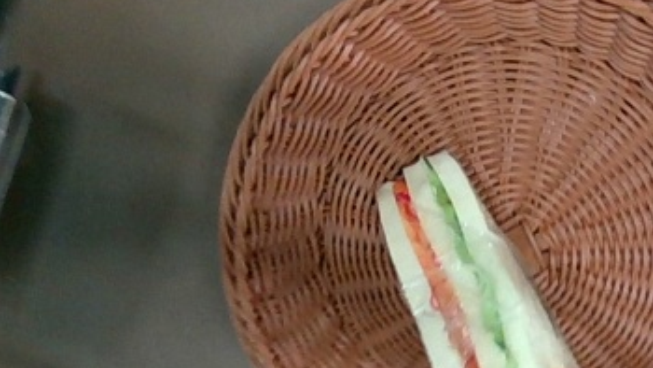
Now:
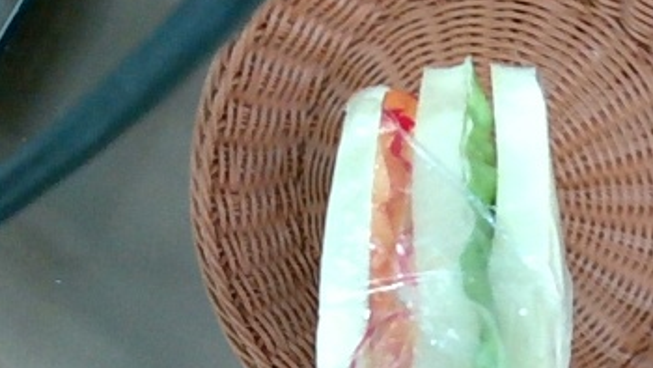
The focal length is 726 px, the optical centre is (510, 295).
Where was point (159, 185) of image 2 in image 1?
[173, 295]
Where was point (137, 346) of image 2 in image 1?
out of view
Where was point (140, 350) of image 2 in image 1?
out of view
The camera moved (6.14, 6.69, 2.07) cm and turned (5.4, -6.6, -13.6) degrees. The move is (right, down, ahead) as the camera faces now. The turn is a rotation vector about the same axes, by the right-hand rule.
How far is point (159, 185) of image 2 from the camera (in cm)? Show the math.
Match in image 1: (173, 295)
Lens distortion: small
Without the rotation = (173, 295) rotated by (-5.4, 6.6, 13.6) degrees = (270, 295)
Shift in x = 270 - 159 = 111 px
Pixels from centre = 270 - 510 = -240 px
Depth = (focal length * move right - pixels from centre * move ahead) / shift = (726 * 6.14 - (-240) * 2.07) / 111 = (4457.64 - (-496.8)) / 111 = 4954.44 / 111 = 44.6 cm
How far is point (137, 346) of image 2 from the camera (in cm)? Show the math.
Match in image 1: out of view, so can't triangulate
Depth ~ 46.5 cm
